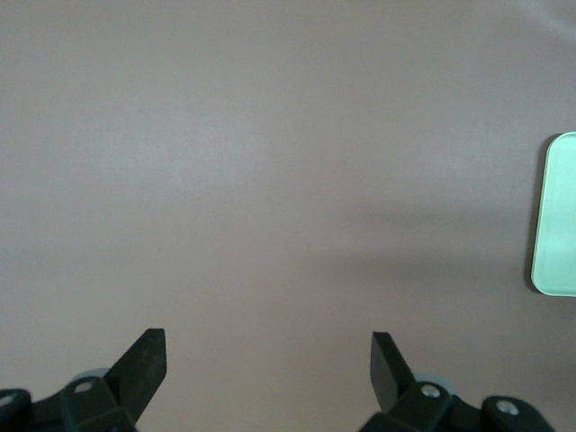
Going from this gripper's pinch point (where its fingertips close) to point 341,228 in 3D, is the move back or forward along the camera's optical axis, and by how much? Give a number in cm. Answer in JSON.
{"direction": "forward", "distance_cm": 41.6}

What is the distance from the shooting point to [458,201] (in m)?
0.572

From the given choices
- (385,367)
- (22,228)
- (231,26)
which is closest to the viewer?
(385,367)

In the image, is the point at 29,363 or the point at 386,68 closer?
the point at 386,68

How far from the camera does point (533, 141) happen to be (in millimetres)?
558

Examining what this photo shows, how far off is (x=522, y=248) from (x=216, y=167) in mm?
527

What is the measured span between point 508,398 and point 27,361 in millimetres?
768

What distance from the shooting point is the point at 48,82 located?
56.5 cm

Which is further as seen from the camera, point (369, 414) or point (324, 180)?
point (369, 414)

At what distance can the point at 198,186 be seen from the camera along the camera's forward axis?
1.897ft

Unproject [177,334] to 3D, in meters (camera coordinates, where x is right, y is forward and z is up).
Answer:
(-0.197, 0.606, -0.200)

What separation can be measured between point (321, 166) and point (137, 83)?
1.079 ft

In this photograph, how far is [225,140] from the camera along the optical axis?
569mm

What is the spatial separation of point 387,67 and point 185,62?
0.322m

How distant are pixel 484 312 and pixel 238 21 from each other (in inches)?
24.81

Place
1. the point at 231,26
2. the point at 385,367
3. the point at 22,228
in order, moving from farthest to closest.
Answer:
the point at 22,228 > the point at 231,26 > the point at 385,367

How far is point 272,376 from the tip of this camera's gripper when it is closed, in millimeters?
495

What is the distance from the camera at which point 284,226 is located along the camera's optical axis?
582mm

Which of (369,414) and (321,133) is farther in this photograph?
(369,414)

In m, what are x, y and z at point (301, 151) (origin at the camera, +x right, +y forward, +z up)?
(0.018, 0.568, 0.111)

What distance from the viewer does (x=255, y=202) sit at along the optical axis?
0.579 metres

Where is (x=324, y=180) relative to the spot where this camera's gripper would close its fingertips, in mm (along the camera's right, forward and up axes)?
(65, 409, 127)

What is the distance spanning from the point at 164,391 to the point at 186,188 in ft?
1.198

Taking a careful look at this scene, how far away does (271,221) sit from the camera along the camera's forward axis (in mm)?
582

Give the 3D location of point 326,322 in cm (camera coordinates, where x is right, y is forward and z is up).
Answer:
(6.1, 59.8, -17.6)

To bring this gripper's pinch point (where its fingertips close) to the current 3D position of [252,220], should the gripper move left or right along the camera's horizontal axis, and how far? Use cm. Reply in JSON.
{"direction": "left", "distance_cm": 5.4}

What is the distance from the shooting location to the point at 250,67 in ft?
1.823
